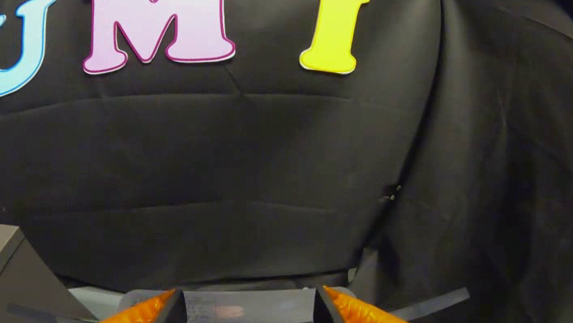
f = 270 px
I'd like the distance from the camera to the spot at (98, 66). 45 centimetres.
From where this photo was taken, how far away is the spot at (297, 96)? 62 centimetres.
For this image, determine the depth of the black cloth wall seen at (230, 173). 68 centimetres.
camera to the spot at (245, 94) distance pls 59 centimetres.
Give me the depth of the spot at (267, 196). 74 centimetres.
Find the distance between the spot at (206, 252) and the camera. 79 centimetres.
